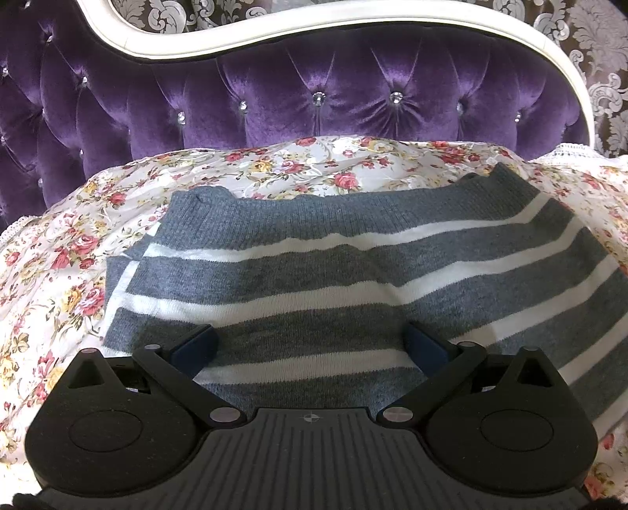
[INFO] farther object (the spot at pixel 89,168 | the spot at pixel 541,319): The spot at pixel 89,168
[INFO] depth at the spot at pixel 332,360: 124 millimetres
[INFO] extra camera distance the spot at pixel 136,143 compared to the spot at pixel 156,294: 181 millimetres
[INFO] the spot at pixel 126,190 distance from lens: 274 millimetres
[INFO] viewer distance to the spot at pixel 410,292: 145 millimetres
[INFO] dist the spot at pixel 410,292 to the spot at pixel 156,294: 145 millimetres
